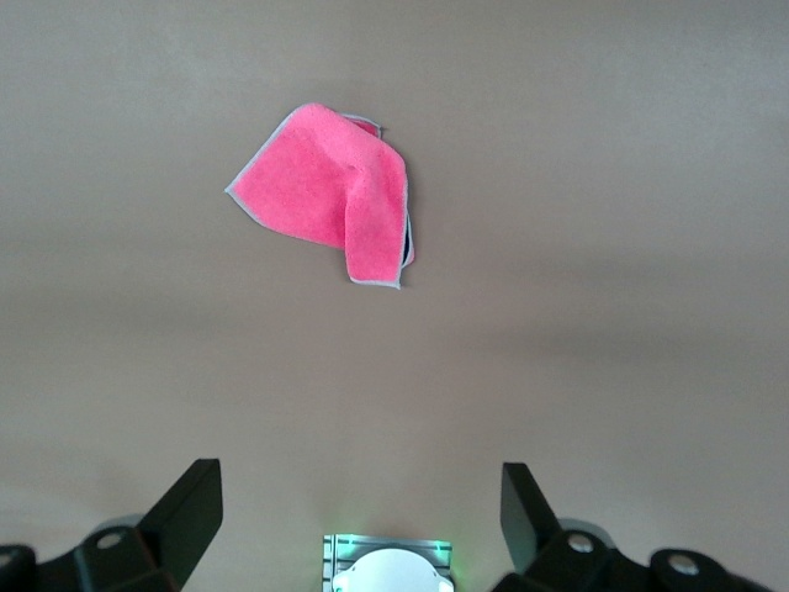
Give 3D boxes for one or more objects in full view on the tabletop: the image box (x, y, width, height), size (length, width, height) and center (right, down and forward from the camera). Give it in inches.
- pink cloth: [226, 104, 188, 185], [8.7, 6.4, 1.4], [-2.4, -4.6, 21.4] in

